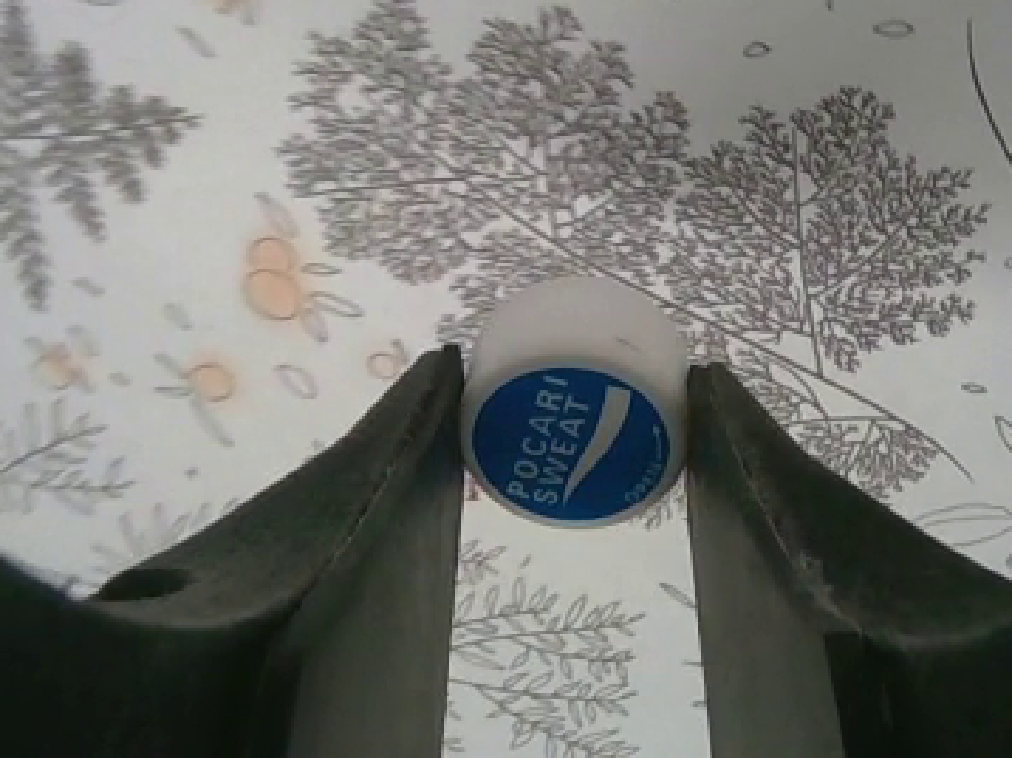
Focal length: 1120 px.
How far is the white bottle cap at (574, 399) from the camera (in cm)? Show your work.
Physical size ≈ 3.1 cm
Edges: (570, 527), (578, 281)
Size in pixels = √((578 − 570)² + (527 − 281)²) = 246 px
Depth = focal length × physical size / size in pixels = 1120 × 3.1 / 246 = 14.1 cm
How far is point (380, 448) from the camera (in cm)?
10.7
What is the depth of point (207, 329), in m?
0.21
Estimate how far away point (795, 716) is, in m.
0.07
